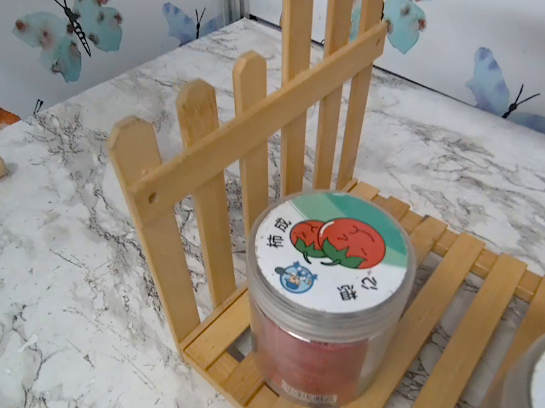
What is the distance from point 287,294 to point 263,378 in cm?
8.7

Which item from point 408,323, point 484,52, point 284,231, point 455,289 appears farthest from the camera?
point 484,52

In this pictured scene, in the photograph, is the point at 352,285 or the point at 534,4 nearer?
the point at 352,285

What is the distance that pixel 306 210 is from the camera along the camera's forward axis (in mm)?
221

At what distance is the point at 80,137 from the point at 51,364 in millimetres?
262

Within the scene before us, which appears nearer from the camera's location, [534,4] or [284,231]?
[284,231]

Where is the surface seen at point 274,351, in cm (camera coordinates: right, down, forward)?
(0.1, 7.2, 20.8)

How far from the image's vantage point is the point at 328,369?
20.2cm

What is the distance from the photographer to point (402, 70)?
22.52 inches

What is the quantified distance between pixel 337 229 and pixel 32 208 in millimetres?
308

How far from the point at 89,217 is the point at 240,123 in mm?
226

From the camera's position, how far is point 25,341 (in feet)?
0.924

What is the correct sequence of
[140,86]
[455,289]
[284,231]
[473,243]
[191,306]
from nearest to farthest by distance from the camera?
[284,231] → [191,306] → [455,289] → [473,243] → [140,86]

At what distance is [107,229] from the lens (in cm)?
36.0

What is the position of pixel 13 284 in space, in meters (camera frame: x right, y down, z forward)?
(-0.208, 0.061, 0.316)

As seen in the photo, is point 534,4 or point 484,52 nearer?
point 534,4

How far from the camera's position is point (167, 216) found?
0.659 ft

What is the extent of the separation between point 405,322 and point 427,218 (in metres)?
0.099

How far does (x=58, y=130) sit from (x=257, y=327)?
377mm

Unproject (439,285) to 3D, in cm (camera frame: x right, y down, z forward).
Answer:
(12.0, 5.6, 29.7)

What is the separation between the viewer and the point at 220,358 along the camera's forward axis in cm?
25.5

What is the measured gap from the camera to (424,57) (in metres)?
0.546

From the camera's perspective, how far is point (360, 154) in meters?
0.435
